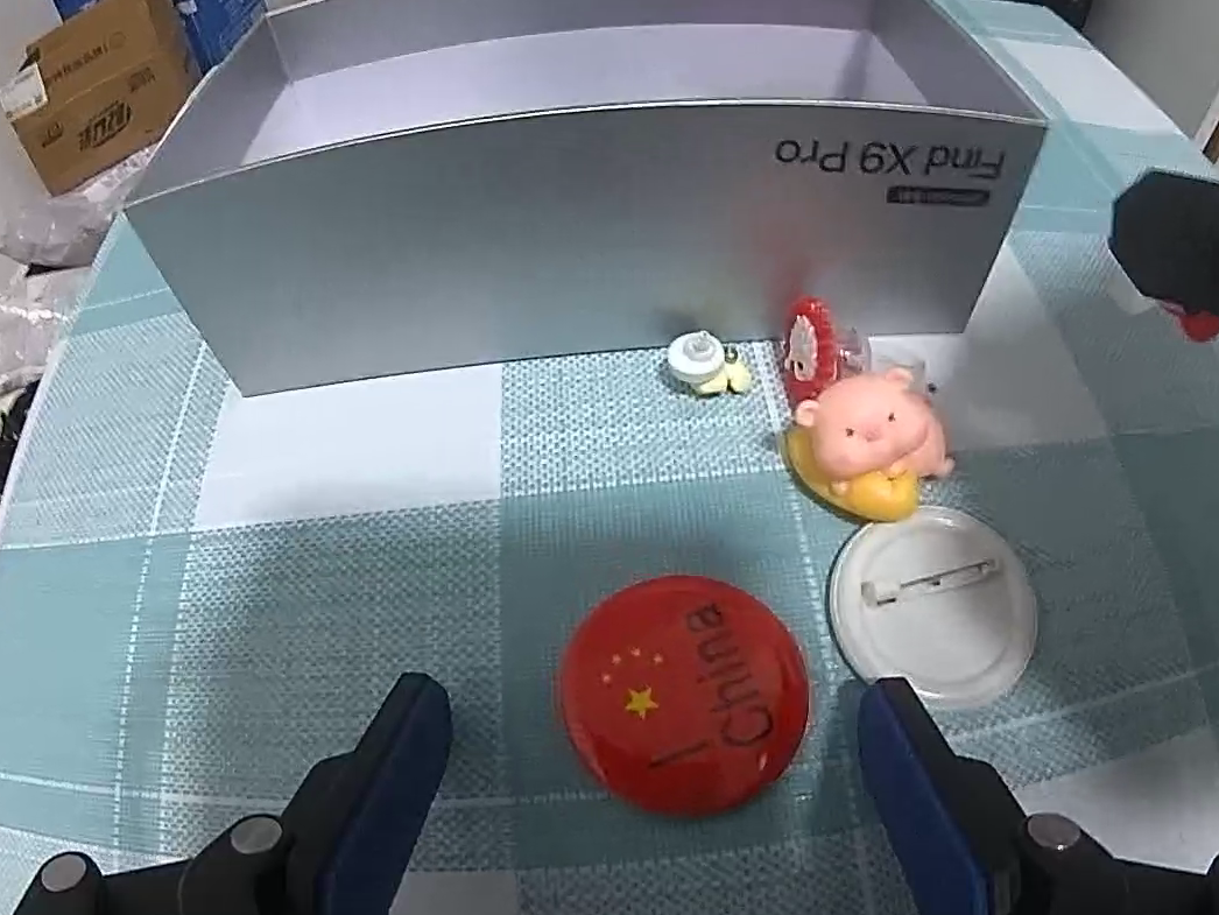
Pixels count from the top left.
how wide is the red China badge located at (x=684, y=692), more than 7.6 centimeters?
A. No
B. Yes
A
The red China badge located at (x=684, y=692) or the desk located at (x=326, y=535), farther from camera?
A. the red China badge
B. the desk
B
